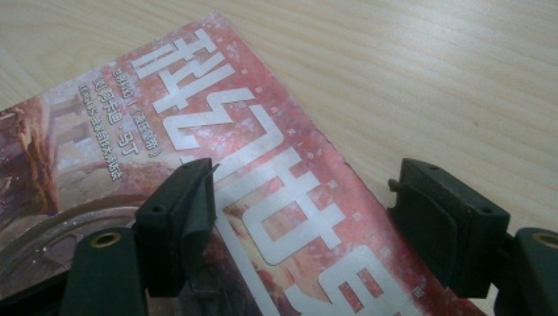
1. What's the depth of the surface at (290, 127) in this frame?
12.1cm
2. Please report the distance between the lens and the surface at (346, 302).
9.0cm
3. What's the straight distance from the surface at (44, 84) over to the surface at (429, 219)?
19.0cm
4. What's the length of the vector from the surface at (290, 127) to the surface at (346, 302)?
6.8cm
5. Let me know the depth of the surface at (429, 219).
7.4cm
